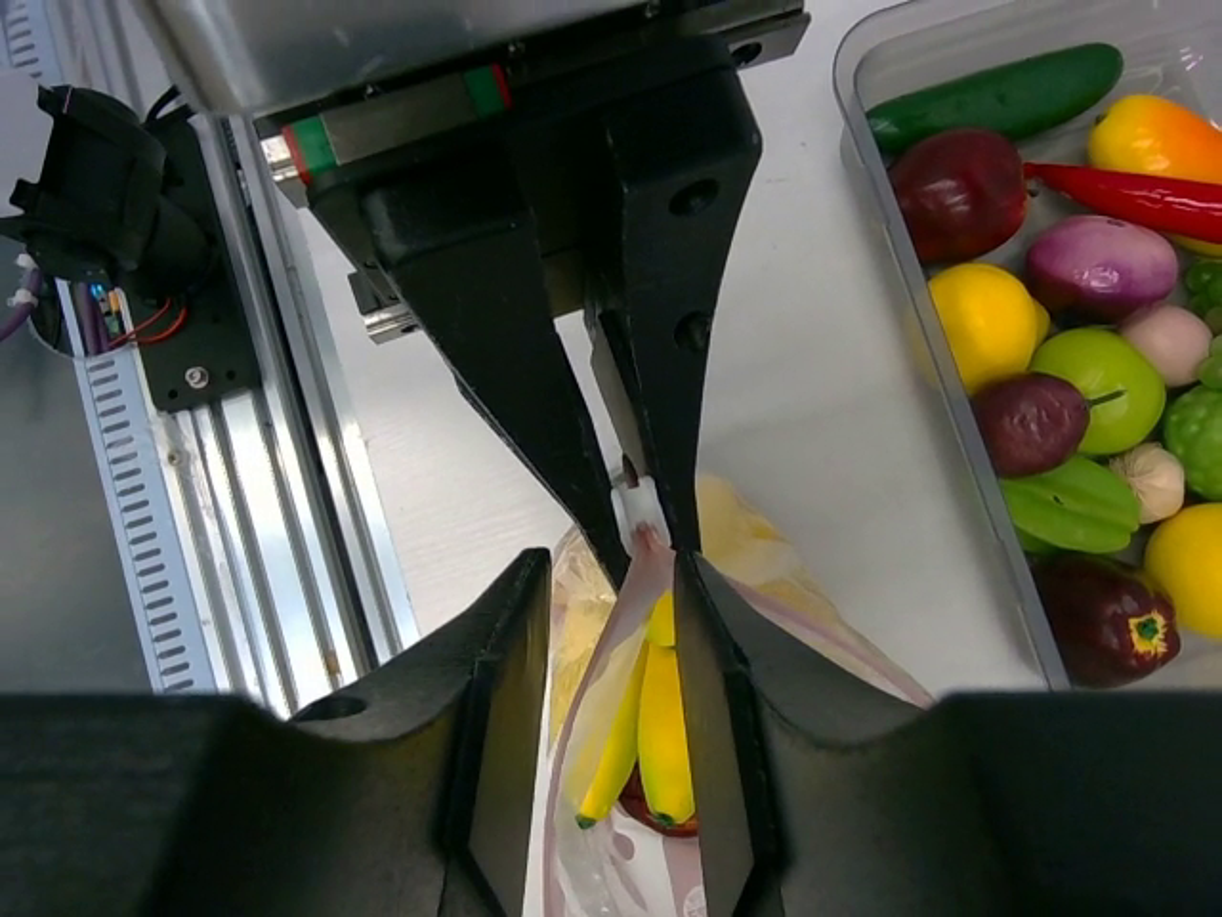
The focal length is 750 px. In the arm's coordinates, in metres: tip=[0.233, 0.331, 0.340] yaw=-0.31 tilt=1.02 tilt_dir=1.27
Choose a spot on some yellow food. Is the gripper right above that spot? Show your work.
Yellow food: pixel (663, 734)
Where the gripper would land: (611, 565)
Error right in the image ≈ 0.014 m
Error up in the image ≈ -0.049 m
Image right, in the arm's axes = (cos(yaw), sin(yaw)) = (cos(-0.31), sin(-0.31)) = (0.952, -0.305)
Image up, in the arm's axes = (-sin(yaw), cos(yaw)) = (0.305, 0.952)
Move = error right · image right + error up · image up = 0.014 · (0.952, -0.305) + (-0.049) · (0.305, 0.952) = (-0.002, -0.051) m
New position = tip + move = (0.233, 0.331) + (-0.002, -0.051) = (0.231, 0.280) m
Length of the move = √((-0.002)² + (-0.051)²) = 0.051 m
Lined up (within 0.02 m)? 0.051 ≥ 0.02, so no
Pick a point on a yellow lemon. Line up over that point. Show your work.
Yellow lemon: pixel (1186, 545)
Where the gripper would land: (611, 565)
Error right in the image ≈ 0.321 m
Error up in the image ≈ 0.015 m
Image right, in the arm's axes = (cos(yaw), sin(yaw)) = (cos(-0.31), sin(-0.31)) = (0.952, -0.305)
Image up, in the arm's axes = (-sin(yaw), cos(yaw)) = (0.305, 0.952)
Move = error right · image right + error up · image up = 0.321 · (0.952, -0.305) + 0.015 · (0.305, 0.952) = (0.310, -0.084) m
New position = tip + move = (0.233, 0.331) + (0.310, -0.084) = (0.543, 0.247) m
Length of the move = √(0.310² + (-0.084)²) = 0.321 m
Already lined up (within 0.02 m)? 0.321 ≥ 0.02, so no
